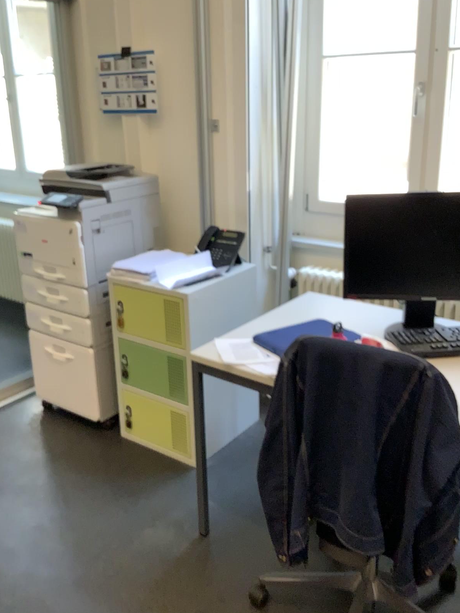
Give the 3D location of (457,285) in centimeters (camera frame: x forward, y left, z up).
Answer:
(209, -76, 7)

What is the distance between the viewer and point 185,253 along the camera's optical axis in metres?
3.12

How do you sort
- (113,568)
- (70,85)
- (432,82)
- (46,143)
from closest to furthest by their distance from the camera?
(113,568), (432,82), (70,85), (46,143)

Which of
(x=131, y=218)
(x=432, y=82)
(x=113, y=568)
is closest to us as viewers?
(x=113, y=568)

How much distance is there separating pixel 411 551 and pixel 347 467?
0.93 ft

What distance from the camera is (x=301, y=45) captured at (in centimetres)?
300

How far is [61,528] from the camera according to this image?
2.39m

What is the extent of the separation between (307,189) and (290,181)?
0.12m

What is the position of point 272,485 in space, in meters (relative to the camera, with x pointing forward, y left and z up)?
(1.76, -0.12, -0.50)

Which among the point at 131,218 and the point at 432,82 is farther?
the point at 131,218

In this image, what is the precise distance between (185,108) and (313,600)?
7.04 feet

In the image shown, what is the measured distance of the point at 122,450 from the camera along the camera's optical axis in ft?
9.41

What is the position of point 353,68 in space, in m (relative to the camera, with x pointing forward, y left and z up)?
(3.03, -0.61, 1.18)

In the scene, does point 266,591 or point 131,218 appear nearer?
point 266,591

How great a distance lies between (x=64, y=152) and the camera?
3928 millimetres

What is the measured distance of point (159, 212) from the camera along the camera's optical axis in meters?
3.18

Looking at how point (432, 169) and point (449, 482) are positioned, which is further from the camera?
point (432, 169)

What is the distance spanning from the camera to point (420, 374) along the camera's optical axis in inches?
58.6

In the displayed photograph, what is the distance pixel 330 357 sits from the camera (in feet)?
5.11

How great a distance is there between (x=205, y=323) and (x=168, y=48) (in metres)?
1.37

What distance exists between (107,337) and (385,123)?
1.67 m

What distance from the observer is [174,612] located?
2.01m

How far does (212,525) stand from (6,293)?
277cm
